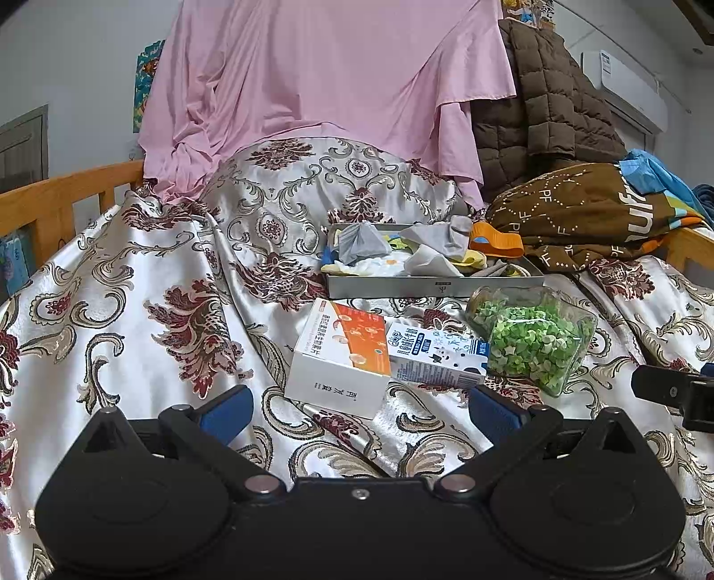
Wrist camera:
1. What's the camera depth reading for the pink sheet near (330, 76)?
~90.3 cm
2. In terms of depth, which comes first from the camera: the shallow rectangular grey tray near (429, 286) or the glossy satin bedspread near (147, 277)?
the glossy satin bedspread
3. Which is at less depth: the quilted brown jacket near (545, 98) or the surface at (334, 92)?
the quilted brown jacket near (545, 98)
